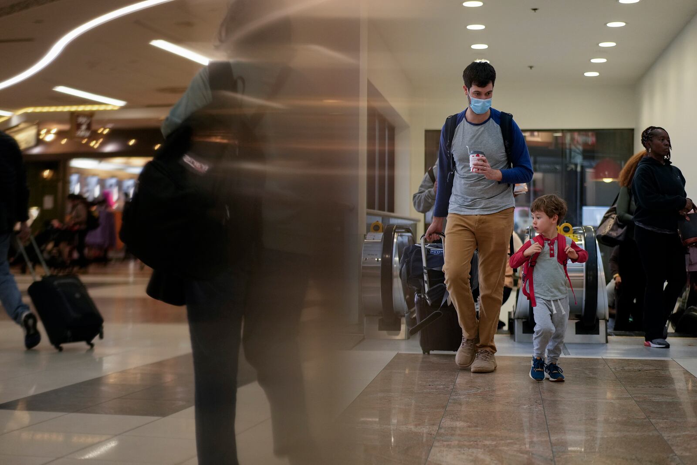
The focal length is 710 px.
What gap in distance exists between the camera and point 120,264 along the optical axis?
2.58ft

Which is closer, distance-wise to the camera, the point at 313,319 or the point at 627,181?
the point at 313,319

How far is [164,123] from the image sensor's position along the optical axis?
0.77 m

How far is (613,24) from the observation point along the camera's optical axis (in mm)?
8219

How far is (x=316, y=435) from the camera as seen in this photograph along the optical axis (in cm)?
104

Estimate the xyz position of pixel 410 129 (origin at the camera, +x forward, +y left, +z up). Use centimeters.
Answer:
(1218, -107, 177)

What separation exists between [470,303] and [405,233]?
7.23 ft

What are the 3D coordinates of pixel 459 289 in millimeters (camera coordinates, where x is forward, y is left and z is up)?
(3588, -563, -290)

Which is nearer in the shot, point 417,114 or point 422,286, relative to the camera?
point 422,286

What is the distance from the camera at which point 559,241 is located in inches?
141

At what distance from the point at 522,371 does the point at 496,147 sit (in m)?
1.18

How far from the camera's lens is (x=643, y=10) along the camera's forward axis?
7652mm

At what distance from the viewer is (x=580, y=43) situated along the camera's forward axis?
30.1 ft

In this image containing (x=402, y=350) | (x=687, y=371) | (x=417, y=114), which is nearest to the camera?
(x=687, y=371)

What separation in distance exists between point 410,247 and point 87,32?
11.8 feet

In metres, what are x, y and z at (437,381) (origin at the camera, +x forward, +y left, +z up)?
(3.42, -0.43, -0.72)

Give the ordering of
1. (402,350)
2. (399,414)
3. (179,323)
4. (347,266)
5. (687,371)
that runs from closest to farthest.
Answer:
(179,323)
(347,266)
(399,414)
(687,371)
(402,350)

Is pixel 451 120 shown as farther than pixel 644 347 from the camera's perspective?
No

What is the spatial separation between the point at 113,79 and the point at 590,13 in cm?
793

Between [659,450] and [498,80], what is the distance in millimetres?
10254

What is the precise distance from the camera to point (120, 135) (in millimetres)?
751

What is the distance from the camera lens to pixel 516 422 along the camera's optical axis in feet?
8.41

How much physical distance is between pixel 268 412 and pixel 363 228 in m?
5.29
